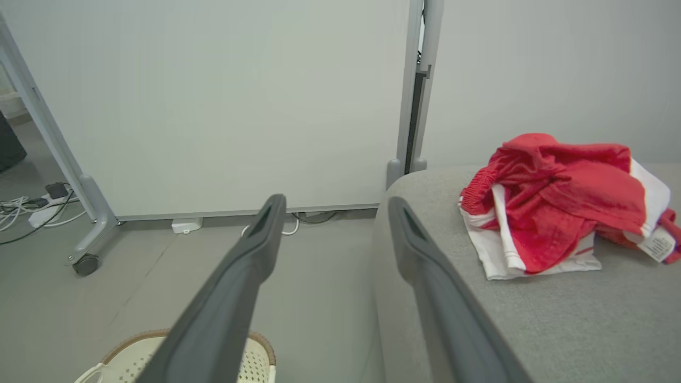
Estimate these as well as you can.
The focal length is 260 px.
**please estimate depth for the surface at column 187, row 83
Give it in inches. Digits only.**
25.3

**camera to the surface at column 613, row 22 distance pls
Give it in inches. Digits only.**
23.0

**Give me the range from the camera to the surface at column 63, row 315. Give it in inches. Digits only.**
24.7

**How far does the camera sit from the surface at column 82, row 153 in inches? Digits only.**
28.8

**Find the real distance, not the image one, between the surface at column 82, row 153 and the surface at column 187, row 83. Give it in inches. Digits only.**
16.2

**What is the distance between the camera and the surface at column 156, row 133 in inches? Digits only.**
28.0

